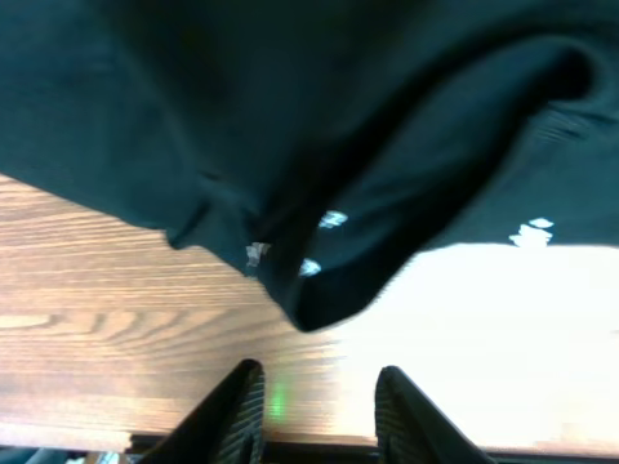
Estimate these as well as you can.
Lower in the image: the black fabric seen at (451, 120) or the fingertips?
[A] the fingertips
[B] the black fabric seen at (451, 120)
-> [A]
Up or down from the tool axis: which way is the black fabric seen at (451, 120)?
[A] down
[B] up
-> [B]
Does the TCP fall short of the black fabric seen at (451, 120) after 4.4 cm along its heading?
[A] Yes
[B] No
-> [A]
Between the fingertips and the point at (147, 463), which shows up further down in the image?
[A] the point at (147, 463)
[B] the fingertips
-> [A]
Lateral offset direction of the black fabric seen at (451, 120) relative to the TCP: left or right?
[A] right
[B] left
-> [A]
